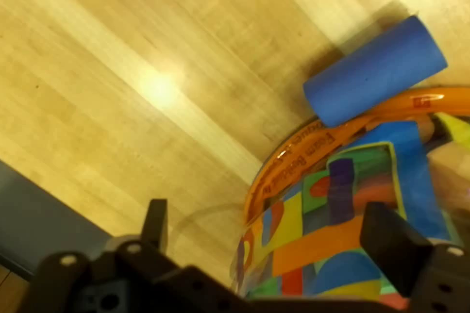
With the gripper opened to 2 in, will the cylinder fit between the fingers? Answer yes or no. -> yes
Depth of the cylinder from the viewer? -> 8.2 in
